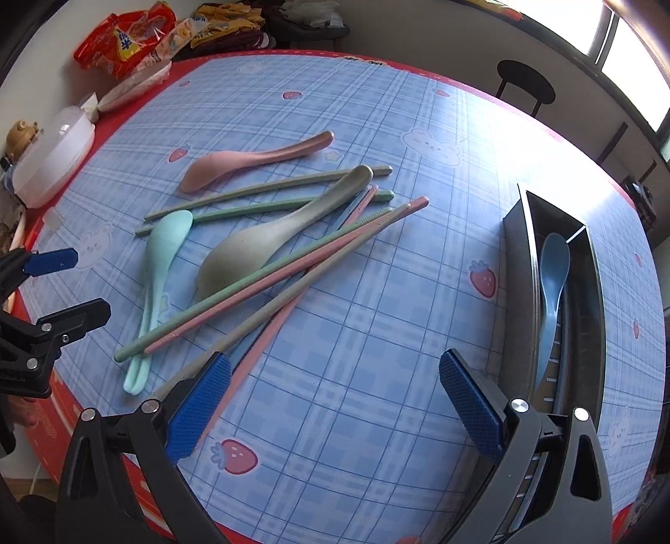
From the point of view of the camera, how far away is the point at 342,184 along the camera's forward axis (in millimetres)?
180

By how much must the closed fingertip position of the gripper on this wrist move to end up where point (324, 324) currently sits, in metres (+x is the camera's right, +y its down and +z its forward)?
(-0.006, -0.008, 0.027)

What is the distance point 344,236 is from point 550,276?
0.17m

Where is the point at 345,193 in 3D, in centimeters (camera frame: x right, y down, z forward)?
(0.8, -6.1, 18.0)

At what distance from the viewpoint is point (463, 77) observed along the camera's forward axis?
0.73 m

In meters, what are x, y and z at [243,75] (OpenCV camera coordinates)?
(-0.150, -0.336, 0.310)

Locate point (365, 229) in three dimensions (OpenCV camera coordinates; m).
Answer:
(0.020, -0.031, 0.163)

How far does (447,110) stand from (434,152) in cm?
11.8

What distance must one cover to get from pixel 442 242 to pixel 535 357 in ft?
0.35

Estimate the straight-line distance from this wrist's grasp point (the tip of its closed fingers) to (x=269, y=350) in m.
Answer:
0.04

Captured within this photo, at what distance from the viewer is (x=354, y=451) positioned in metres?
0.12

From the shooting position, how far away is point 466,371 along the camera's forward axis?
0.280ft

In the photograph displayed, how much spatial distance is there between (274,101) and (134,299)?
27.4cm

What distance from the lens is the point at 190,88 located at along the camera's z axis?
12.05 inches

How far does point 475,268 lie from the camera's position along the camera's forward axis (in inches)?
6.82

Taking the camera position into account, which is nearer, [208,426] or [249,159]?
[208,426]

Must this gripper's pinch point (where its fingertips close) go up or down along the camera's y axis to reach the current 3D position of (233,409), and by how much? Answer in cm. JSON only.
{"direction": "down", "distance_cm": 4.3}

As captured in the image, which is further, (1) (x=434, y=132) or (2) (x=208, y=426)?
(1) (x=434, y=132)

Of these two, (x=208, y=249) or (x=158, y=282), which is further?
(x=208, y=249)

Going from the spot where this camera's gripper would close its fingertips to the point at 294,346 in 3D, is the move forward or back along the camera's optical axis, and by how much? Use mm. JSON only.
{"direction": "forward", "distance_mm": 21}

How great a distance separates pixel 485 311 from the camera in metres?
0.16

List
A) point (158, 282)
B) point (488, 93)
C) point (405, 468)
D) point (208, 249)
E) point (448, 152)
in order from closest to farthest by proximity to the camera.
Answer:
point (405, 468) → point (158, 282) → point (208, 249) → point (448, 152) → point (488, 93)

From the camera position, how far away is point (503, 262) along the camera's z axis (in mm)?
176

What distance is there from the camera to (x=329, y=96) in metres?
0.27

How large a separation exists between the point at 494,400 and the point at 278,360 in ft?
0.39

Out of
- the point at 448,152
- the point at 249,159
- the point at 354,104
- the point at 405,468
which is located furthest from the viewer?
the point at 354,104

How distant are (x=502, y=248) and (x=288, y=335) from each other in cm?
18.1
